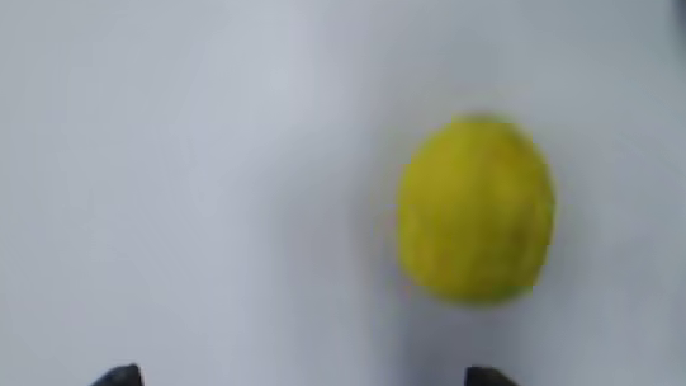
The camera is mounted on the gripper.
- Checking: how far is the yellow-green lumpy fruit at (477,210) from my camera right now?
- It's 22.3 cm away.
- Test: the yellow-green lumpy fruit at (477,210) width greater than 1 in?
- Yes.
